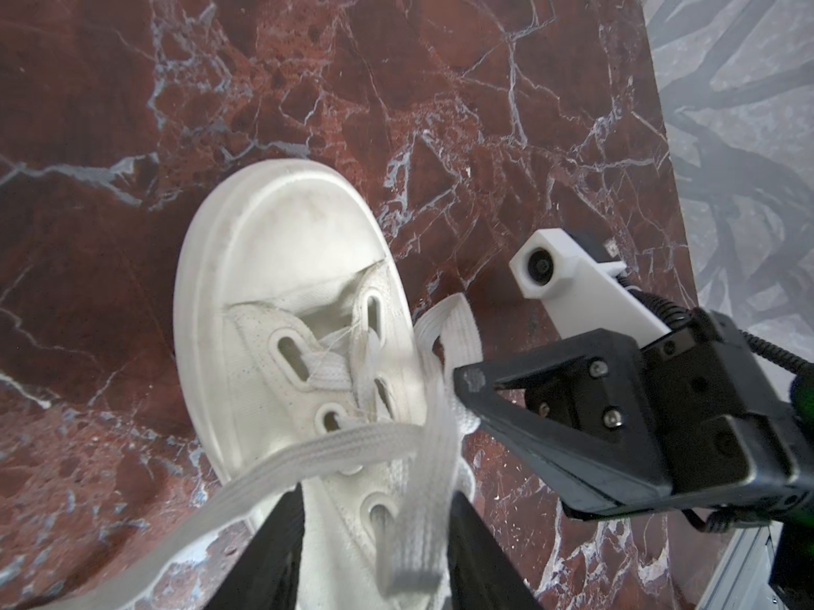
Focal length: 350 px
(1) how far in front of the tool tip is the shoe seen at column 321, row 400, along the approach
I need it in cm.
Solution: roughly 3.8 cm
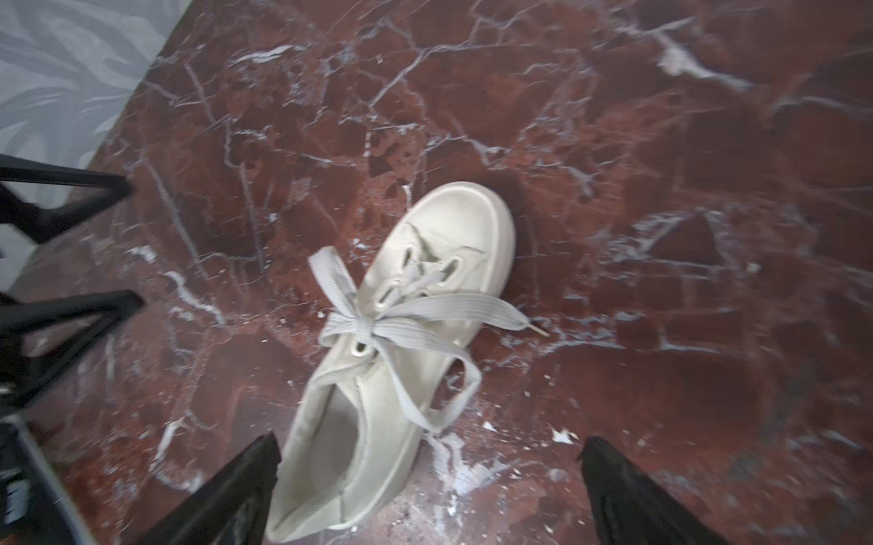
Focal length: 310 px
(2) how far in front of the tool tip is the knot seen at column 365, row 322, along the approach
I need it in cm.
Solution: roughly 9.5 cm
